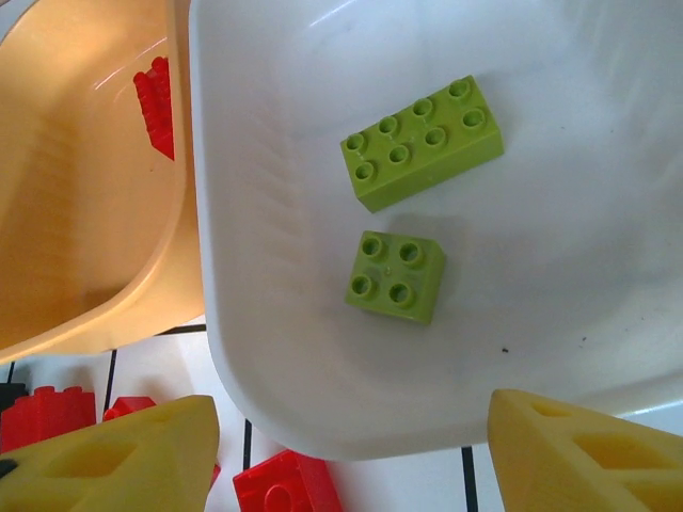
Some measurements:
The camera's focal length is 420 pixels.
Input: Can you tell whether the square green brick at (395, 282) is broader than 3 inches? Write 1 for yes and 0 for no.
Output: 0
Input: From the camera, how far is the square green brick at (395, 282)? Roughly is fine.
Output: about 6 inches
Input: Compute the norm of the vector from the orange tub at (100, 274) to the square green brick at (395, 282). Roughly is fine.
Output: about 8 inches
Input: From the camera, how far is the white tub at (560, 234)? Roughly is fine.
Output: about 6 inches
